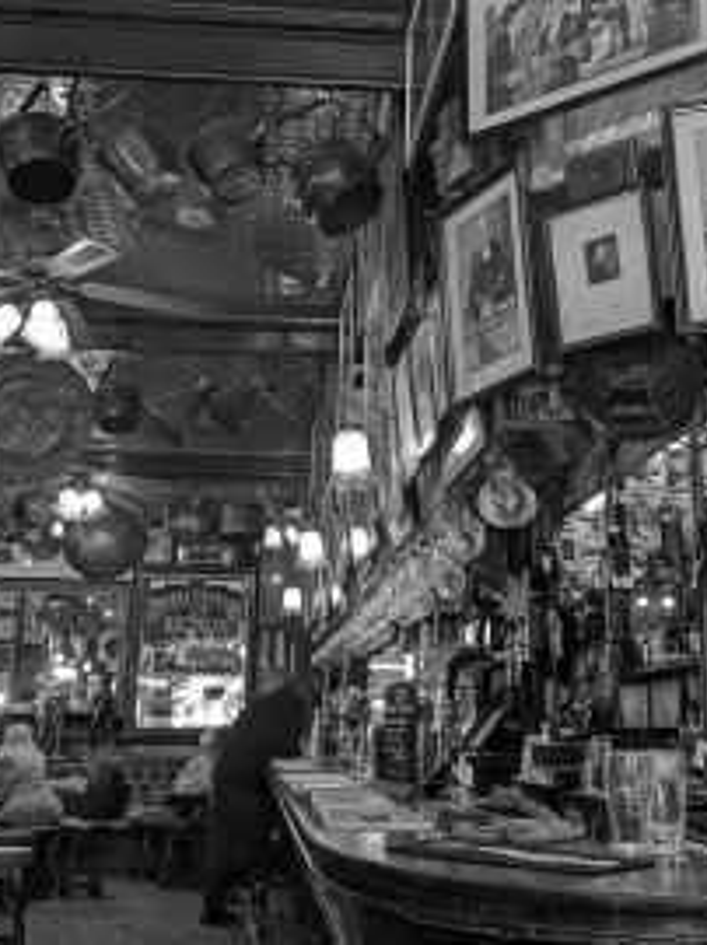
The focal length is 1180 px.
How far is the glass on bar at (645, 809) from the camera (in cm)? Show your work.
Edges: (660, 749), (661, 856)
Actual span ≈ 16.3 cm
Span in pixels = √((661 - 660)² + (856 - 749)²) = 107 px
Depth = focal length × actual span / span in pixels = 1180 × 16.3 / 107 = 179.8 cm
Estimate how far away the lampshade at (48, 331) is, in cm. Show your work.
Edges: (46, 298), (46, 356)
Actual span ≈ 30.2 cm
Span in pixels = 356 - 298 = 58 px
Depth = focal length × actual span / span in pixels = 1180 × 30.2 / 58 = 614.4 cm
